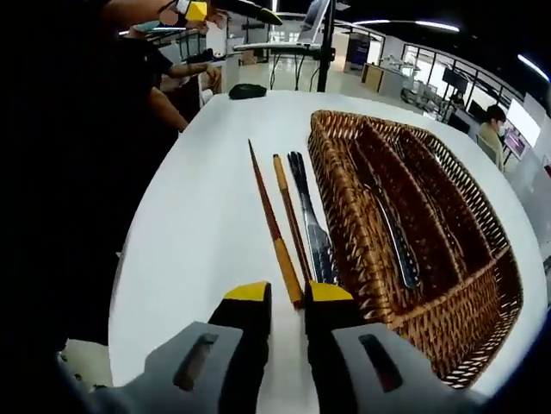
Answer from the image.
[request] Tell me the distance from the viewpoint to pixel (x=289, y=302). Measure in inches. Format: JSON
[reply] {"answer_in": 4.9}
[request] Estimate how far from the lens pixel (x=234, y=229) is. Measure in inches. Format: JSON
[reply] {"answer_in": 6.5}
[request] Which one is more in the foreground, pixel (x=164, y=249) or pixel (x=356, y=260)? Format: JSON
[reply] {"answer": "pixel (x=356, y=260)"}
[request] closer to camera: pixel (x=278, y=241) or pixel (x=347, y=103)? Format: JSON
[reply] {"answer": "pixel (x=278, y=241)"}
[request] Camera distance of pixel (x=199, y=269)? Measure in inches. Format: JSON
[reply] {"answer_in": 5.4}
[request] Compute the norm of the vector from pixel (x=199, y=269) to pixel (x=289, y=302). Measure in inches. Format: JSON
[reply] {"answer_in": 3.2}
